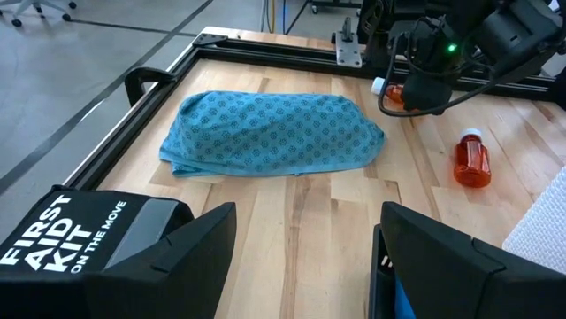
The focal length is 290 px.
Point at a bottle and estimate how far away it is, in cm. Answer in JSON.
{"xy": [472, 173], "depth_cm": 36.5}
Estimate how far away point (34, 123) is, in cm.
176.3
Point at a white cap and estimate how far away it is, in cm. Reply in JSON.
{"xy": [470, 131], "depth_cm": 42.5}
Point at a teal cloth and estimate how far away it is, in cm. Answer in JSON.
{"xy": [244, 134], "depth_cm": 33.9}
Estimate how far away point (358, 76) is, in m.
0.577
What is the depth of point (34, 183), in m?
1.430
